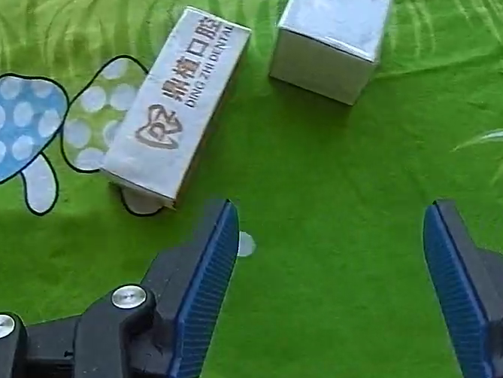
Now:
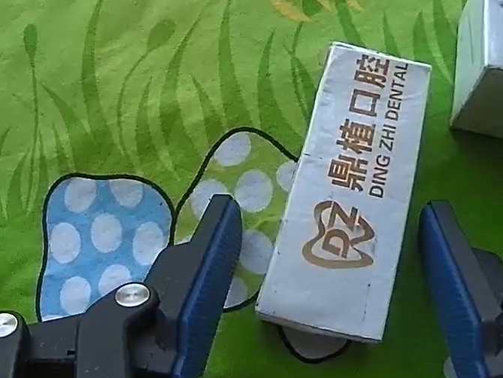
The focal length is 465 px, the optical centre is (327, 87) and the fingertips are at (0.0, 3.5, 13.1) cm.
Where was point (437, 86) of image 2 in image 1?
[265, 48]
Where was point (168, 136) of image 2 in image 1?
[75, 55]
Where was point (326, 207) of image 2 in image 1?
[156, 108]
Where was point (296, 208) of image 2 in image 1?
[137, 106]
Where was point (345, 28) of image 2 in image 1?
out of view
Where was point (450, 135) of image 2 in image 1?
[268, 80]
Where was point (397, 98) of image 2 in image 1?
[220, 47]
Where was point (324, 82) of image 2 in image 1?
[174, 31]
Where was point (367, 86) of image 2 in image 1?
[202, 37]
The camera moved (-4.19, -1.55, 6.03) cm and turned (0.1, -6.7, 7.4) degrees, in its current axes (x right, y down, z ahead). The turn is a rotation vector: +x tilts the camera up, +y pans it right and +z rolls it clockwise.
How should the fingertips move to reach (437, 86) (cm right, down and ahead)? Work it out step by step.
Match in image 1: (265, 48)
Lens distortion: small
With the camera's turn undone = (265, 48) rotated by (-0.1, 6.7, -7.4) degrees = (315, 54)
Disparity in x = 315 - 437 = -122 px
Pixels from centre = 315 - 327 = -12 px
Depth = (focal length · move right - pixels from centre · move ahead) / disparity = (465 · (-4.19) - (-12) · 6.03) / (-122) = (-1948.35 - (-72.36)) / (-122) = -1875.99 / (-122) = 15.4 cm
Right of the camera = (x - centre x) · depth / focal length = (437 - 327) · 15.4 / 465 = 3.6 cm
Down from the camera = (y - centre y) · depth / focal length = (86 - 87) · 15.4 / 465 = 0.0 cm
Offset = (right, down, depth) - fingertips = (3.6, 0.0, 15.4) - (0.0, 3.5, 13.1) = (3.6, -3.5, 2.3) cm
Between the fingers? no
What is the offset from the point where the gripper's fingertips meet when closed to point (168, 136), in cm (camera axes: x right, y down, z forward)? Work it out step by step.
Match in image 1: (75, 55)
Lens distortion: noticeable, but triangulation still works here
With the camera's turn undone = (75, 55) rotated by (-0.1, 6.7, -7.4) degrees = (140, 85)
Disparity in y = 85 - 136 = -51 px
Pixels from centre = 85 - 87 = -2 px
Depth = (focal length · move down - pixels from centre · move ahead) / disparity = (465 · (-1.55) - (-2) · 6.03) / (-51) = (-720.75 - (-12.06)) / (-51) = -708.69 / (-51) = 13.9 cm
Right of the camera ≈ -5.0 cm
Down from the camera ≈ 1.6 cm
Offset = (right, down, depth) - fingertips = (-5.0, 1.6, 13.9) - (0.0, 3.5, 13.1) = (-5.0, -1.9, 0.8) cm
Between the fingers? maybe
